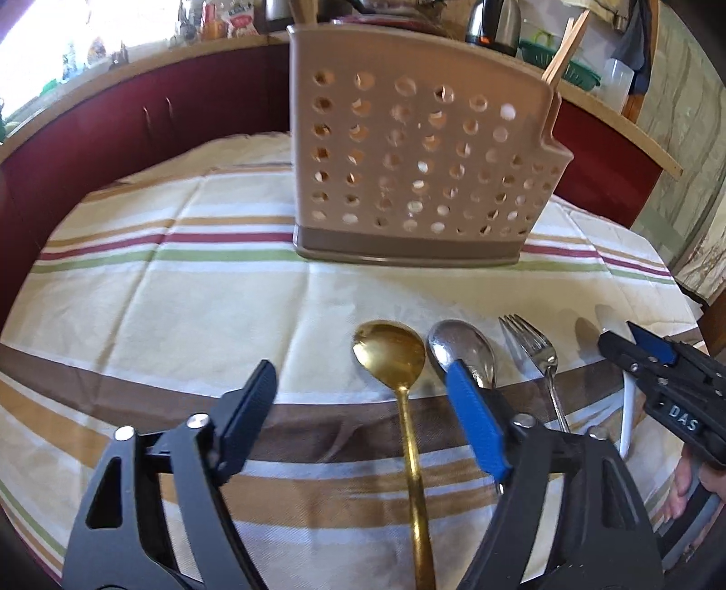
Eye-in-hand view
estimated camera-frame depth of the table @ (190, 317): 15 centimetres
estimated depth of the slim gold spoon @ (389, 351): 14 centimetres
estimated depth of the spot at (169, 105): 43 centimetres
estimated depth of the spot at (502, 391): 14 centimetres
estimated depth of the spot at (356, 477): 11 centimetres
